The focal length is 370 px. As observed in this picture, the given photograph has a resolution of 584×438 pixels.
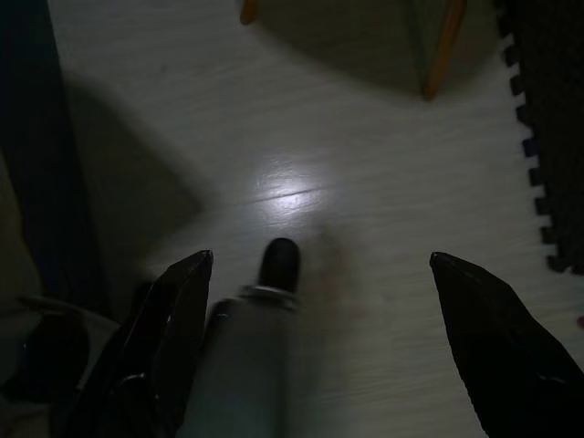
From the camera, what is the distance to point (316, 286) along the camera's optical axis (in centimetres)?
65.5

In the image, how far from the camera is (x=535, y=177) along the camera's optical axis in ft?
2.08

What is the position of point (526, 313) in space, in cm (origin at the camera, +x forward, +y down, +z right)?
(7.7, 2.0, 5.0)

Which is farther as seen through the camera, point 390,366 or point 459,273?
point 390,366

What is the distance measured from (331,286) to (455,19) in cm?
45.5

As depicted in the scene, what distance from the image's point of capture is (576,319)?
62.0 cm

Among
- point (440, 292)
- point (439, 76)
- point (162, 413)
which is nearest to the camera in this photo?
point (162, 413)

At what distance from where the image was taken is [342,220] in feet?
2.12

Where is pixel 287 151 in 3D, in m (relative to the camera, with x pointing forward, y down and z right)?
(0.669, -0.119, -0.008)

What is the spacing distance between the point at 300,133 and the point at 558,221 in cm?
46.9

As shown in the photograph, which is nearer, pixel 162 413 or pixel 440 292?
pixel 162 413

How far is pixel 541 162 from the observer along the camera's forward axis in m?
0.63

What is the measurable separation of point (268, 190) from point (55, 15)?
57.6cm

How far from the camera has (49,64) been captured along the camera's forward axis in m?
0.70

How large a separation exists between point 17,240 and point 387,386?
2.012ft

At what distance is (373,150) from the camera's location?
0.65 metres

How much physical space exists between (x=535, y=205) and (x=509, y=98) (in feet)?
0.66

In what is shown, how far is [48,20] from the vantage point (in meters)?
0.72

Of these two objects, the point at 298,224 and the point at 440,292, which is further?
the point at 298,224

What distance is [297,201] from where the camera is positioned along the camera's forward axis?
2.166 feet

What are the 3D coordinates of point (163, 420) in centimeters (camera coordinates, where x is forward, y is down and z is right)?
(7.1, 4.0, -2.5)

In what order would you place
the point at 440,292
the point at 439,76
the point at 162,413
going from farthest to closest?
the point at 439,76
the point at 440,292
the point at 162,413

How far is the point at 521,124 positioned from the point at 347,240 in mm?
385
